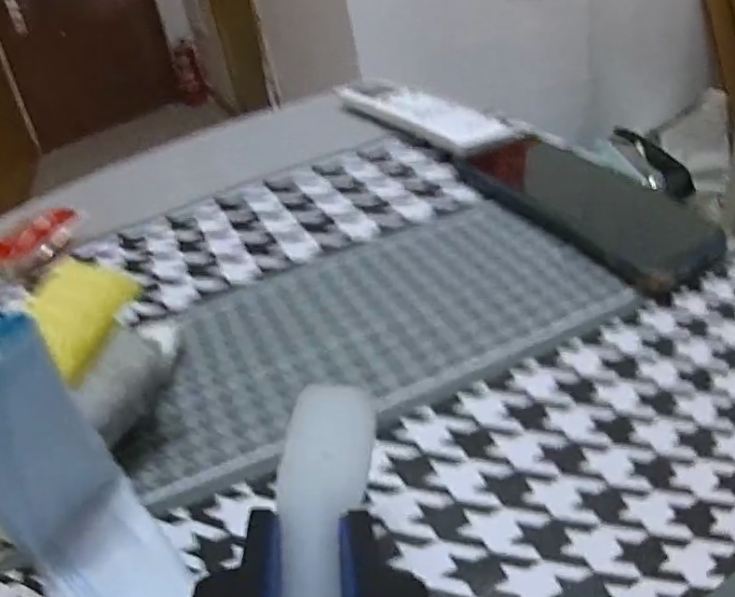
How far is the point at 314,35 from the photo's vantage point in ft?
4.856

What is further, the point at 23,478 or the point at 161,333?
the point at 161,333

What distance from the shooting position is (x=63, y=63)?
310.8 centimetres

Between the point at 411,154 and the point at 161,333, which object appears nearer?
the point at 161,333

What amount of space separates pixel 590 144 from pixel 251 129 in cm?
150.6

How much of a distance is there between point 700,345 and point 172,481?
229mm

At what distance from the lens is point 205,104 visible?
339.6 centimetres

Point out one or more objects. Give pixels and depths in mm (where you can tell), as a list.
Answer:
- blue face mask (35, 454): 149 mm
- red packet (31, 235): 353 mm
- yellow foam net (79, 300)
- soft white foam tube (320, 471): 131 mm
- black phone (596, 210): 294 mm
- remote (417, 109): 432 mm

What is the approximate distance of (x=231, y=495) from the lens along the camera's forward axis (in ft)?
0.628

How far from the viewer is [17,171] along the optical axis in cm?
264.4

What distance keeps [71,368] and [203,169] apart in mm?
282

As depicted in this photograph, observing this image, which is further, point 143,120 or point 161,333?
point 143,120

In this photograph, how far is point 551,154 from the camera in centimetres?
35.5

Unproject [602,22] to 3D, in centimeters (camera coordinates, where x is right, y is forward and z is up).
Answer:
(72.5, 149.7, 85.7)

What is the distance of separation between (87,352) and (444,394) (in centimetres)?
13.9

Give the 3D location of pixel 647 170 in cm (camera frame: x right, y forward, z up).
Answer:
(79.3, 145.3, 38.0)

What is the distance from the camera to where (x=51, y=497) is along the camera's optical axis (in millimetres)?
162

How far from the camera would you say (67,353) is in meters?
0.195
